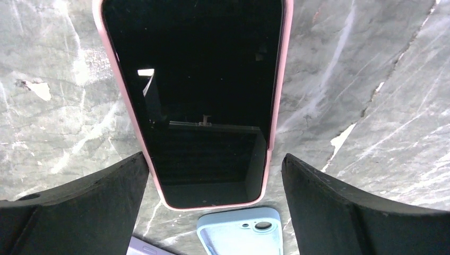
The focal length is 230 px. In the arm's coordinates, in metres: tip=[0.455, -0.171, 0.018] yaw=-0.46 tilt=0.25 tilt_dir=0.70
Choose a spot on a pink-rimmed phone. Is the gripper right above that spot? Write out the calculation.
Pink-rimmed phone: pixel (197, 50)
Spot straight below the gripper: (215, 155)
Offset right in the image ≈ -0.007 m
Offset up in the image ≈ 0.070 m
Image right, in the arm's axes = (cos(yaw), sin(yaw)) = (cos(-0.46), sin(-0.46)) = (0.896, -0.444)
Image up, in the arm's axes = (-sin(yaw), cos(yaw)) = (0.444, 0.896)
Move = offset right × image right + offset up × image up = -0.007 × (0.896, -0.444) + 0.070 × (0.444, 0.896) = (0.025, 0.066) m
New position = tip + move = (0.455, -0.171) + (0.025, 0.066) = (0.480, -0.105) m
Distance to move = √(0.025² + 0.066²) = 0.071 m
Lined up (within 0.02 m)? 0.071 ≥ 0.02, so no
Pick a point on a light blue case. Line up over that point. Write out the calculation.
Light blue case: pixel (232, 235)
Spot straight below the gripper: (215, 155)
Offset right in the image ≈ 0.015 m
Offset up in the image ≈ -0.118 m
Image right, in the arm's axes = (cos(yaw), sin(yaw)) = (cos(-0.46), sin(-0.46)) = (0.896, -0.444)
Image up, in the arm's axes = (-sin(yaw), cos(yaw)) = (0.444, 0.896)
Move = offset right × image right + offset up × image up = 0.015 × (0.896, -0.444) + (-0.118) × (0.444, 0.896) = (-0.039, -0.112) m
New position = tip + move = (0.455, -0.171) + (-0.039, -0.112) = (0.416, -0.283) m
Distance to move = √((-0.039)² + (-0.112)²) = 0.119 m
Lined up before moving (within 0.02 m)? 0.119 ≥ 0.02, so no
